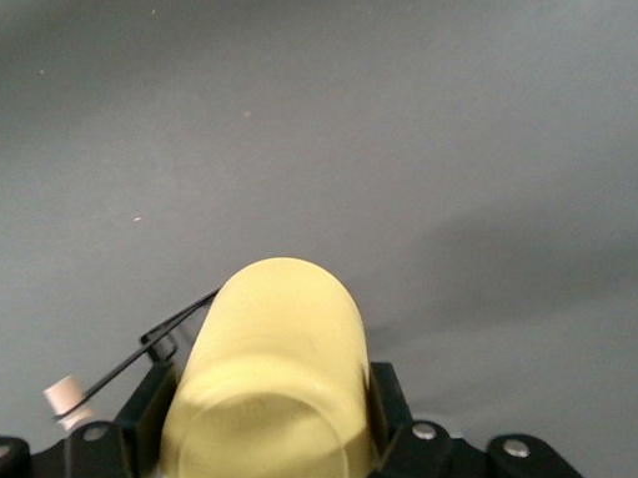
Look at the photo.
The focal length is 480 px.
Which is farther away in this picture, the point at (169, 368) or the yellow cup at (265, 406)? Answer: point at (169, 368)
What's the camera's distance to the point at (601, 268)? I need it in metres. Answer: 0.354
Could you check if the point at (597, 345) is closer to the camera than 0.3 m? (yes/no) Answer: No
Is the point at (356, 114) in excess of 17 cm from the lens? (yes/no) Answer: Yes
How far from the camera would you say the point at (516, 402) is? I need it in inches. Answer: 15.0
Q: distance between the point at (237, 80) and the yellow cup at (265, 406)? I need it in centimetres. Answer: 29.8
